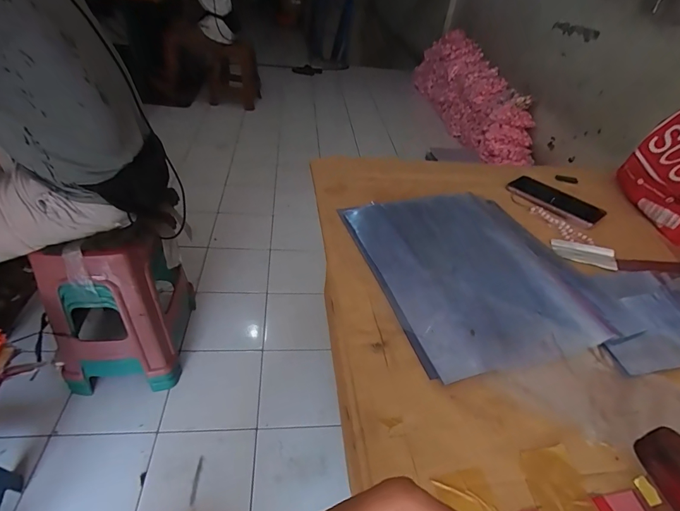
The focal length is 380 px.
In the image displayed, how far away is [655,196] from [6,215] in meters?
1.338

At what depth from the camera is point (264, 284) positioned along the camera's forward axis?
1647 millimetres

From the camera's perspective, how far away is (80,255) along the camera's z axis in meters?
0.922

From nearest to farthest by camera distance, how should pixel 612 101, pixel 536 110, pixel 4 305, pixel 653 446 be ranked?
pixel 653 446, pixel 4 305, pixel 612 101, pixel 536 110

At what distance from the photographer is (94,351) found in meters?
1.093

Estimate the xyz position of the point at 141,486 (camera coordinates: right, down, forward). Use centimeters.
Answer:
(-54.2, 63.2, 103.2)

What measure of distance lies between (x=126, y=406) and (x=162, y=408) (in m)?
0.109

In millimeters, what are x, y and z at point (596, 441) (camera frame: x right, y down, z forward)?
(240, 174, 353)

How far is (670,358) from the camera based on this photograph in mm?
426

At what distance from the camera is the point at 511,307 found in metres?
0.452

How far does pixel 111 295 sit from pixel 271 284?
78.9cm

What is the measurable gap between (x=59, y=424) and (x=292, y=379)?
2.311ft

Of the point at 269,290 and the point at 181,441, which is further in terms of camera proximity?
the point at 269,290

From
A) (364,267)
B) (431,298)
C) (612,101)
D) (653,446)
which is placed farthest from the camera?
(612,101)

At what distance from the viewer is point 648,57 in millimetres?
1683

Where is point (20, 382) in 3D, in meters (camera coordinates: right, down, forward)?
(-0.958, 0.382, 1.131)

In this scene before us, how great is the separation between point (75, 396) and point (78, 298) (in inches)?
16.59

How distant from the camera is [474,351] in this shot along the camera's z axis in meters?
0.398

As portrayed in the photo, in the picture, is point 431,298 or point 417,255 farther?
point 417,255

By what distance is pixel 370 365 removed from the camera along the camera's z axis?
38.9 cm

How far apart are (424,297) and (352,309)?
0.297 ft

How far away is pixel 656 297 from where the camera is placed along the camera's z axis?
0.486 m

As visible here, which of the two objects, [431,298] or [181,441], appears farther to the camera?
[181,441]
